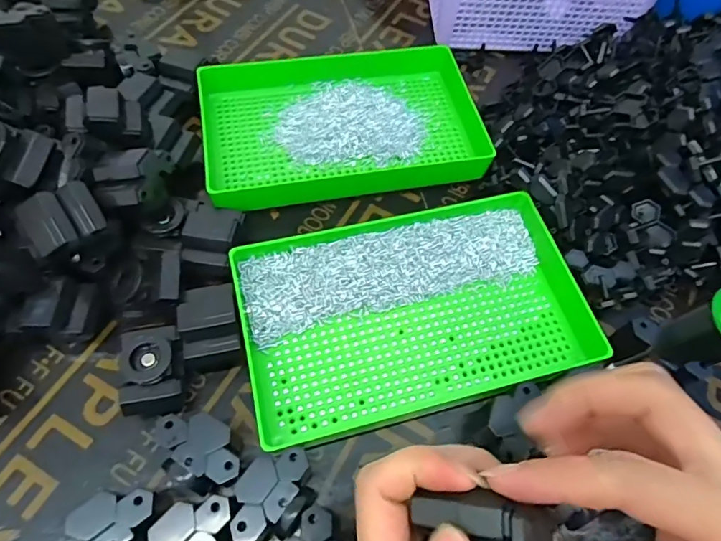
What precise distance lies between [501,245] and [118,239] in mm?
293

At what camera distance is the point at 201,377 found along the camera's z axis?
1.166 feet

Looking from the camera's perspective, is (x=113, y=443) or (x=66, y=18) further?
(x=66, y=18)

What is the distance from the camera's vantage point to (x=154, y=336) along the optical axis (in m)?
0.33

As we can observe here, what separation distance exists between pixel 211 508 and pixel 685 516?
0.23 meters

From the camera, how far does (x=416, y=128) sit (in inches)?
18.04

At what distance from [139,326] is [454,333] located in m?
0.23

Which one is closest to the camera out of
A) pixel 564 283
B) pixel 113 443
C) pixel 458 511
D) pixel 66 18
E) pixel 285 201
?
pixel 458 511

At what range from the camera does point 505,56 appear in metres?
0.54

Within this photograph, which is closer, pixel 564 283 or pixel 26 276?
pixel 26 276

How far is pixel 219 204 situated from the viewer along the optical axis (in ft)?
1.31

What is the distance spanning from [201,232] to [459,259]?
199 millimetres

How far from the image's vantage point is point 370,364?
0.35 m

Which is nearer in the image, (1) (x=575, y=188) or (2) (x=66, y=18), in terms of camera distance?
(1) (x=575, y=188)

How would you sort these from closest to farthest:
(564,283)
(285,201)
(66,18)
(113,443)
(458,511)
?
(458,511), (113,443), (564,283), (285,201), (66,18)

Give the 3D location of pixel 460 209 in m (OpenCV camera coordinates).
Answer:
(0.083, -0.051, 0.404)

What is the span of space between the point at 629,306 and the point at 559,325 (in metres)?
0.07

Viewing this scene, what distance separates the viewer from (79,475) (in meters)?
0.32

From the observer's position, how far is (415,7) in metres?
0.57

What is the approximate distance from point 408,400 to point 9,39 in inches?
17.23

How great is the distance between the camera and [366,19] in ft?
1.84

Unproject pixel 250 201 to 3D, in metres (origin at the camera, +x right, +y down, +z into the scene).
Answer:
(-0.092, -0.058, 0.409)

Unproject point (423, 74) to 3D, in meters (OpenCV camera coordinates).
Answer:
(0.065, -0.200, 0.498)
